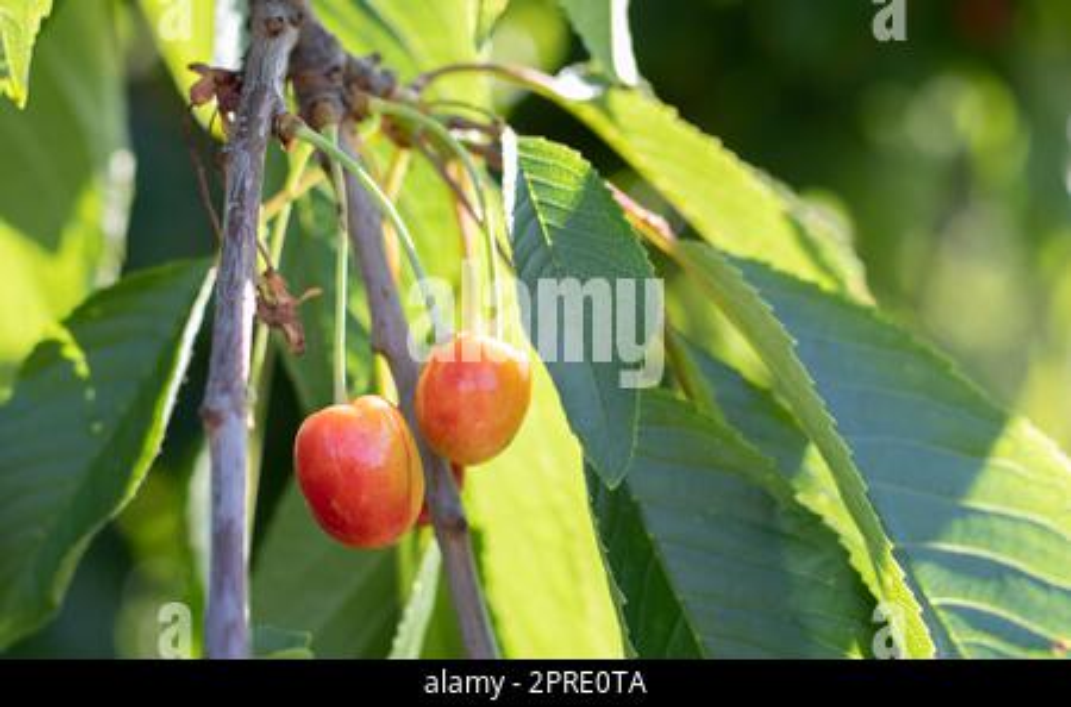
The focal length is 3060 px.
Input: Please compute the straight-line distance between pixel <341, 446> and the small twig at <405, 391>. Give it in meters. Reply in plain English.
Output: The Euclidean distance from pixel <341, 446> to the small twig at <405, 391> measures 0.03 m.
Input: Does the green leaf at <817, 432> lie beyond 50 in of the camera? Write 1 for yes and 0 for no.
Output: 0
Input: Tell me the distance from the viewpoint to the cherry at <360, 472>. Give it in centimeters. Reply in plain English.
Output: Relative to the camera, the cherry at <360, 472> sits at a depth of 44 cm.
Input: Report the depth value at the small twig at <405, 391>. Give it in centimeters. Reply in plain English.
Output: From the lens, the small twig at <405, 391> is about 48 cm away.
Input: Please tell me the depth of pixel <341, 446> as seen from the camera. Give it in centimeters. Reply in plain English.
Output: Pixel <341, 446> has a depth from the camera of 44 cm.
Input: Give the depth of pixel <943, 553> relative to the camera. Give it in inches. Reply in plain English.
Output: From the lens, pixel <943, 553> is about 20 in away.
